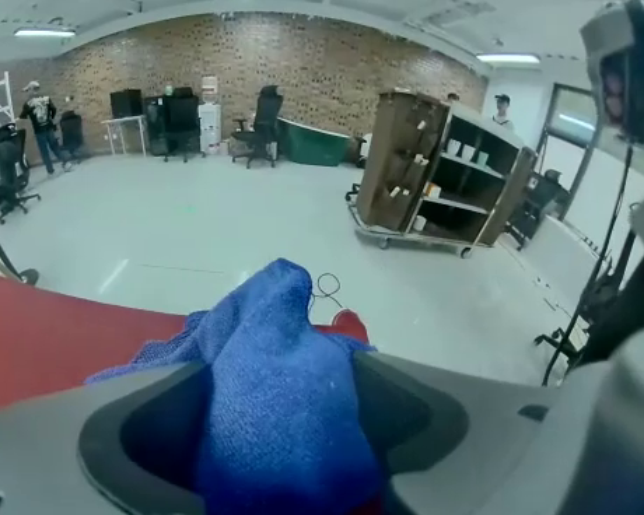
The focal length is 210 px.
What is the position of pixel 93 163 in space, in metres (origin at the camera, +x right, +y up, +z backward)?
(-3.954, 1.733, -2.213)

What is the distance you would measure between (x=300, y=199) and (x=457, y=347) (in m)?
1.793

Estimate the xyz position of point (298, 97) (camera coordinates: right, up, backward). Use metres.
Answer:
(-0.293, 2.726, -3.076)

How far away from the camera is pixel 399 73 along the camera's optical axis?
10.272 feet

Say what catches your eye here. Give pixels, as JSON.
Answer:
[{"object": "blue cloth", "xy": [284, 421]}]

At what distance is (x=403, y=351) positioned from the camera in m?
0.995

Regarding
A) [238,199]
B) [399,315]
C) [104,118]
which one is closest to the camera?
[399,315]

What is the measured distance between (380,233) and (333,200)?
91.8 centimetres

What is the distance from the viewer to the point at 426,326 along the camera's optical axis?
1152 mm

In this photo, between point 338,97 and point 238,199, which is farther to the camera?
point 338,97

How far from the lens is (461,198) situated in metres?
1.480

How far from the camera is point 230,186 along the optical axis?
6.867 ft

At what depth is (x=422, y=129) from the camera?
1.083 metres

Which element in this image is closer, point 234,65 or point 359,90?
point 234,65

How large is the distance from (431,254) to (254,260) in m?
1.466

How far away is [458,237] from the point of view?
1699mm

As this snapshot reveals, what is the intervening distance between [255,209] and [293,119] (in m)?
2.446

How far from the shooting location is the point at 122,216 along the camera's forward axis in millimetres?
1339
